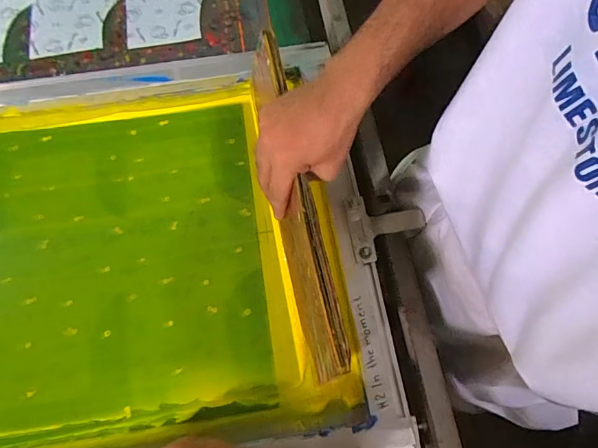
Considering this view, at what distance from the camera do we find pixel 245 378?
0.47 metres

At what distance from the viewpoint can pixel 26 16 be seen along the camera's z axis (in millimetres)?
662

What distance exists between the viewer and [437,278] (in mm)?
498

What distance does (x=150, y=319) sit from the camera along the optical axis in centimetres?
49.0

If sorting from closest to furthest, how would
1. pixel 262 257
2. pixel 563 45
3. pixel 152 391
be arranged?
pixel 563 45 → pixel 152 391 → pixel 262 257

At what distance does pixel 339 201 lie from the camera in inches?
20.26

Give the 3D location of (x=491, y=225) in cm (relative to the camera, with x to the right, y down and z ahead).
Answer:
(15.4, 0.1, 34.3)

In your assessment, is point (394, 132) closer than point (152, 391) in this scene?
No

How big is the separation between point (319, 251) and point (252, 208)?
18.3cm

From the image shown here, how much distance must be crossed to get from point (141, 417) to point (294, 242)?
24.9 cm

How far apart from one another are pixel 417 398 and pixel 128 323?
330mm

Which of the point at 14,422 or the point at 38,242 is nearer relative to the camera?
the point at 14,422

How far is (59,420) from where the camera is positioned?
0.45 metres

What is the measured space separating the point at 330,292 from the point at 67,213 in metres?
0.37

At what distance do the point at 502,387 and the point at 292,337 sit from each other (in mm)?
238

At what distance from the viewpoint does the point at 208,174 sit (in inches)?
22.02

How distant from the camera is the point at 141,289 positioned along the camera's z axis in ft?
1.65

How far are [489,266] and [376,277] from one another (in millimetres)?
151

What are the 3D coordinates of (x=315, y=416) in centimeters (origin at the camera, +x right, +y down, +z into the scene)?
(1.8, 20.3, 45.1)

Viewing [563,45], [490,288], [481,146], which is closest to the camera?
[563,45]

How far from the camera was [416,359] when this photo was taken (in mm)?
468

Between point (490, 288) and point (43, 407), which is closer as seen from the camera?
point (490, 288)

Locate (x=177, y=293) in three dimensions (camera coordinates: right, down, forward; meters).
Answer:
(-0.143, 0.081, 0.502)
